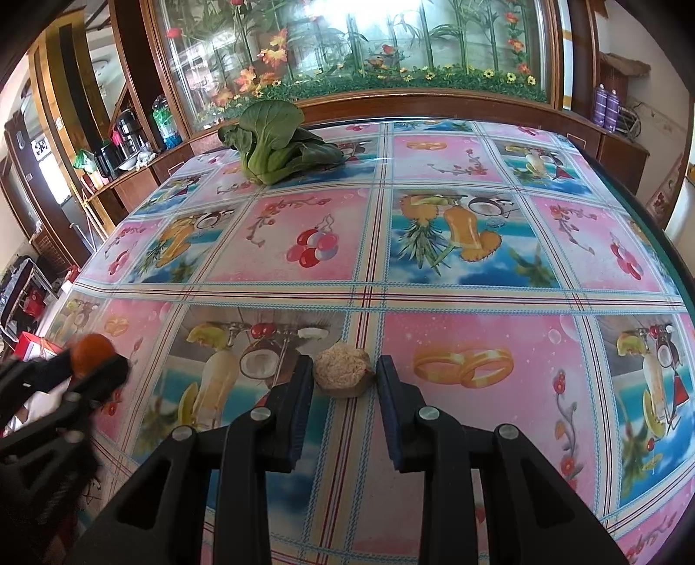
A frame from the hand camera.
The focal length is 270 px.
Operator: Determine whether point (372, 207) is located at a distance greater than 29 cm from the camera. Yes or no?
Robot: No
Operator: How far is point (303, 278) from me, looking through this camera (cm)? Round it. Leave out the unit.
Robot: 18
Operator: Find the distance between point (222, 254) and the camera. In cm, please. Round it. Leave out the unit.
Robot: 22
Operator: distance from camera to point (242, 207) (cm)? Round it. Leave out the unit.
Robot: 27
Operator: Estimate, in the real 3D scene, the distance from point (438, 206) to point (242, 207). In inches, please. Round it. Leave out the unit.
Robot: 8
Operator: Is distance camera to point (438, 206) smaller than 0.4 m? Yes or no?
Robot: Yes
